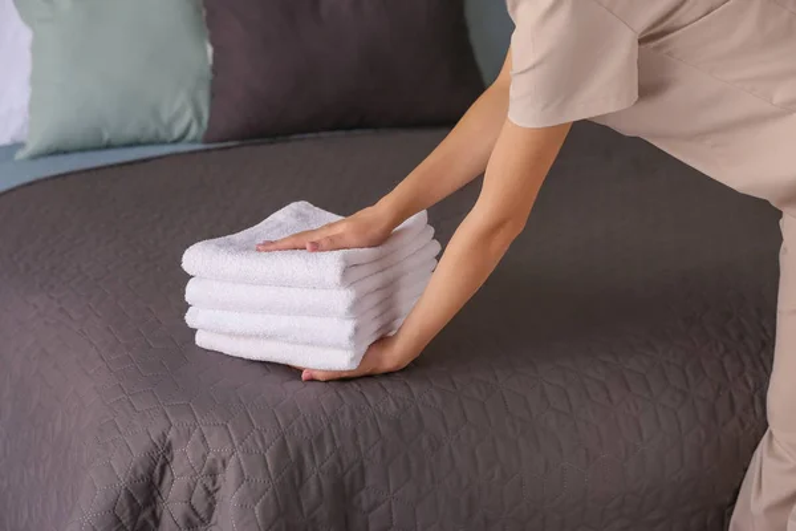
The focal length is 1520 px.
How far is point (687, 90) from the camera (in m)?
1.893
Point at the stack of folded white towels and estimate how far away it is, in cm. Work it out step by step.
Location: (305, 292)
Endpoints: (189, 303), (430, 276)
Apparent size = √((430 - 189)² + (303 - 276)²) = 243 px
Real size ≈ 32.0 cm
Distance = focal length × real size / apparent size = 1520 × 32.0 / 243 = 200.2 cm
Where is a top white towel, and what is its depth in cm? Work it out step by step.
Location: (299, 263)
Endpoints: (182, 260), (431, 236)
Apparent size = √((431 - 182)² + (260 - 236)²) = 250 px
Real size ≈ 33.0 cm
Distance = focal length × real size / apparent size = 1520 × 33.0 / 250 = 200.6 cm
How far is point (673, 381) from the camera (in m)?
2.124
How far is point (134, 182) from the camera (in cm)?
279.7
